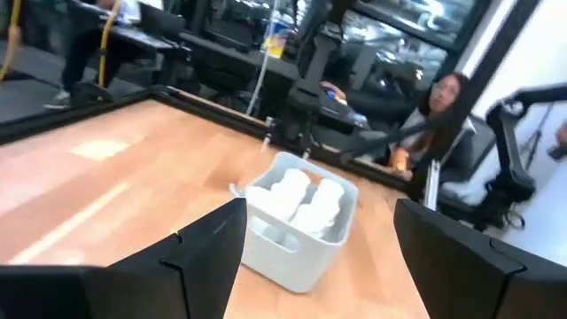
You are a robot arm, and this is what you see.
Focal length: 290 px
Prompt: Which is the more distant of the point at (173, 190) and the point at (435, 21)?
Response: The point at (435, 21).

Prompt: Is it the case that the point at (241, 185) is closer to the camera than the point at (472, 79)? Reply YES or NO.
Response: YES.

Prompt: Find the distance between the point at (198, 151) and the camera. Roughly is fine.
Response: 0.56 m.

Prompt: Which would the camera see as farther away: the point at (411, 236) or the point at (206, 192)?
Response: The point at (206, 192).

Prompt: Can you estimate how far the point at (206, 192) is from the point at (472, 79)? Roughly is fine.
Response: 0.64 m.

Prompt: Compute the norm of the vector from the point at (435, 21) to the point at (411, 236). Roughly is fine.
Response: 3.79 m.

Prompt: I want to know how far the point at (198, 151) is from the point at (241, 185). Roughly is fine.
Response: 0.13 m.

